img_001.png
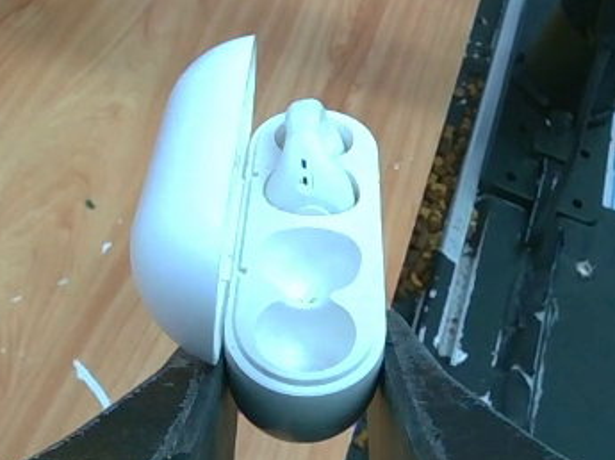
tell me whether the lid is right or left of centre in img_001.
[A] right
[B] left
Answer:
B
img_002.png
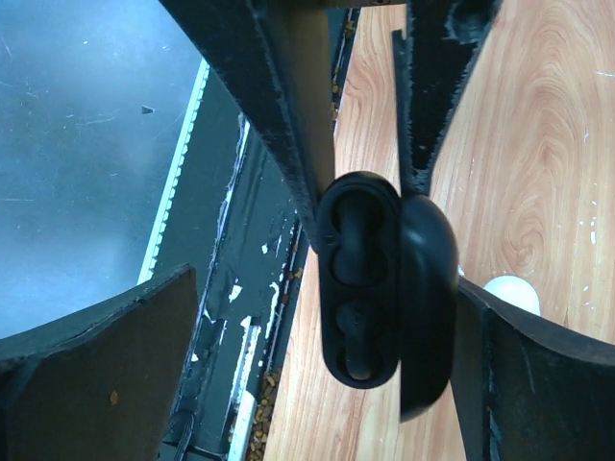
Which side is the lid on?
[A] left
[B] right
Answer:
B
